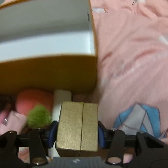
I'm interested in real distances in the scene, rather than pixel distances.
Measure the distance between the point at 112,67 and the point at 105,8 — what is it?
0.927 feet

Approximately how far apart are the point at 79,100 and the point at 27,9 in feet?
0.901

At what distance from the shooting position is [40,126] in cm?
20.0

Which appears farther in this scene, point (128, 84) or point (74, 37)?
point (74, 37)

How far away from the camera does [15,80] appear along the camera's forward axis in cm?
20.2

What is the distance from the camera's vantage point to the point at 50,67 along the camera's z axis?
17.5cm

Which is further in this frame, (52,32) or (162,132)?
(52,32)

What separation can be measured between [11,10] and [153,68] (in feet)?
1.181

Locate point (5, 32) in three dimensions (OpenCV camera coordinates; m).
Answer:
(-0.248, -0.172, 0.336)

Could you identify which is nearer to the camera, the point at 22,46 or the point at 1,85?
the point at 1,85

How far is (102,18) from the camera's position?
1.044 feet

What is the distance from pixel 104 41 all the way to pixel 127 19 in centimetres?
10.5

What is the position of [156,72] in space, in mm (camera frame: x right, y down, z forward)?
(85, -15, 134)

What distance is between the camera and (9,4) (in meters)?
0.251

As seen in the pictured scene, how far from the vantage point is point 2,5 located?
247 millimetres

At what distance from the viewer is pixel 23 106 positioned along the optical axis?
20.7cm

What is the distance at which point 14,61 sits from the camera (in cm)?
15.7
